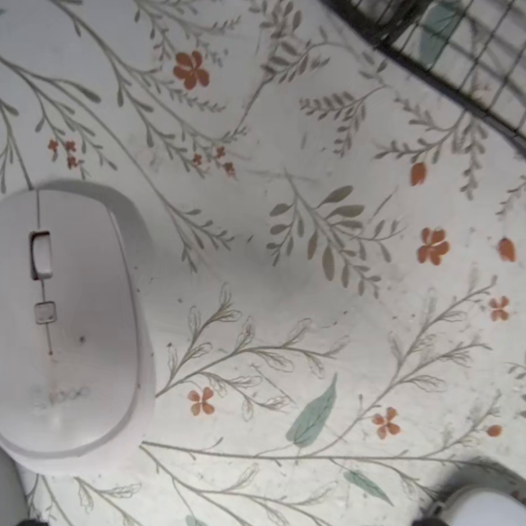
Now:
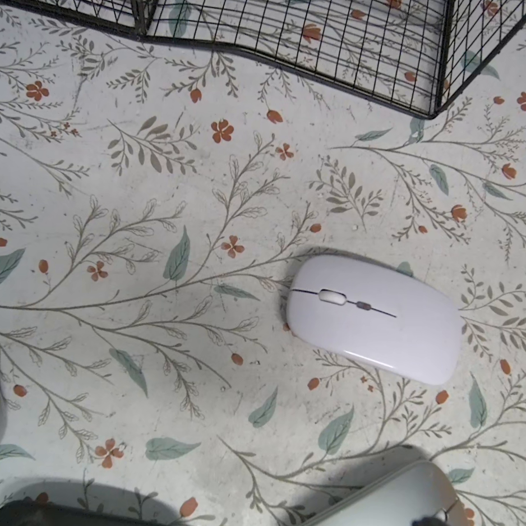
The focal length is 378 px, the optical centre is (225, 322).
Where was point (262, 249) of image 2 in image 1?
[420, 438]
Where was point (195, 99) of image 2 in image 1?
[415, 180]
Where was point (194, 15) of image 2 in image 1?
[462, 32]
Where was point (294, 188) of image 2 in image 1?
[490, 366]
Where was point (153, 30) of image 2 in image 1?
[401, 39]
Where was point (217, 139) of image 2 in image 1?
[422, 257]
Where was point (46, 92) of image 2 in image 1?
[204, 79]
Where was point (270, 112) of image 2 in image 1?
[503, 241]
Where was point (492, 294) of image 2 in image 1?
out of view
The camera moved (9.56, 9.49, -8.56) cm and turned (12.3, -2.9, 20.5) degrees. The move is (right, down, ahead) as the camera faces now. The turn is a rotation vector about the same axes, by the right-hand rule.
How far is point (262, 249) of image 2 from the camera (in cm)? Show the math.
Same point in image 1: (420, 438)
Lens distortion: small, but non-square pixels can throw off triangulation
Estimated depth ≈ 24.8 cm
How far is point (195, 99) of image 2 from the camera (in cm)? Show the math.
Same point in image 1: (415, 180)
Lens distortion: small, but non-square pixels can throw off triangulation
Estimated depth ≈ 26.4 cm
